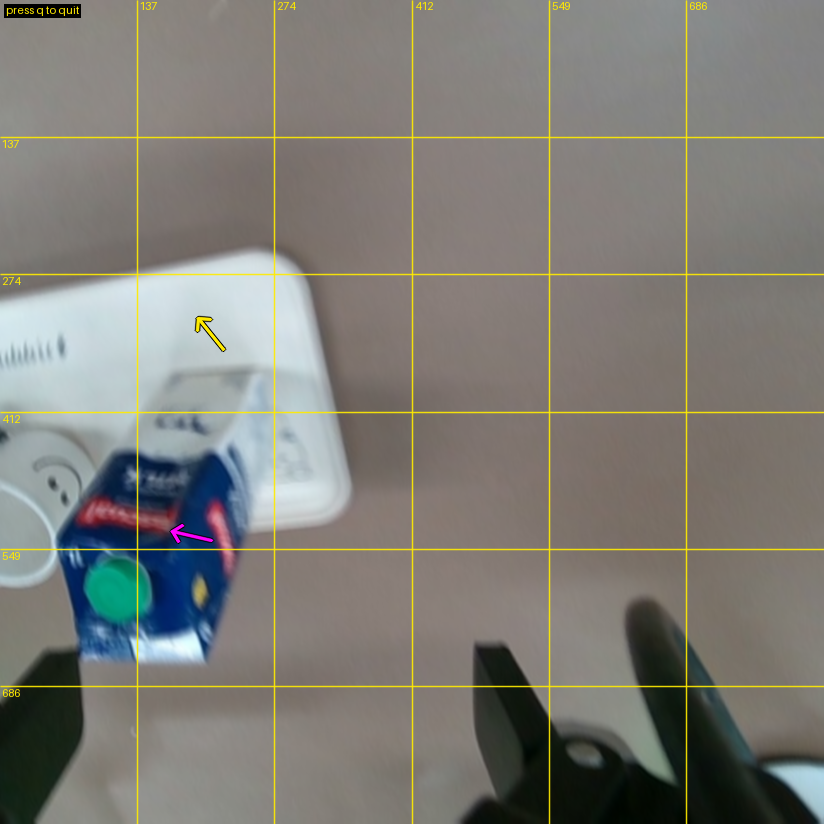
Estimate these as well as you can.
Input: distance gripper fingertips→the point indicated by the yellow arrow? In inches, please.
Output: 13.6
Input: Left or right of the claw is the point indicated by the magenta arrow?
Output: left
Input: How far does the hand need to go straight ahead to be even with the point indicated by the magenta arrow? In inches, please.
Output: 6.2
